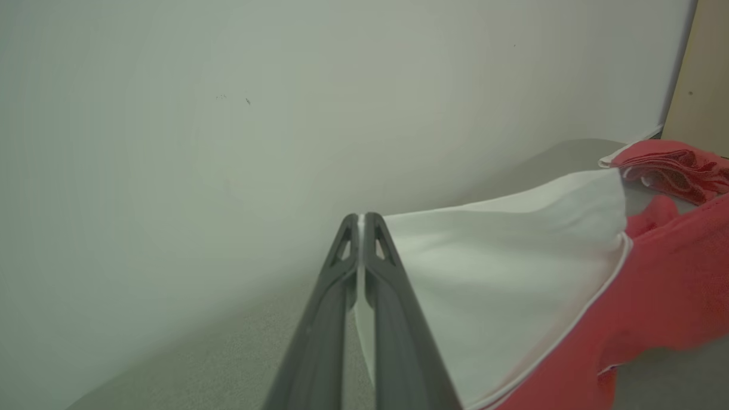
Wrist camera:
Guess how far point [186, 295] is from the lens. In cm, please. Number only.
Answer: 49.0
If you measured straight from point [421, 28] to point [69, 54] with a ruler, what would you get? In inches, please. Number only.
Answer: 20.3
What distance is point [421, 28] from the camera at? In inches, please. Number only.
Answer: 20.4
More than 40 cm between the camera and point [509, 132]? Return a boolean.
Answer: true
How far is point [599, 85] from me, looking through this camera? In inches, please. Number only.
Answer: 32.0
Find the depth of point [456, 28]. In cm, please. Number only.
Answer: 54.9
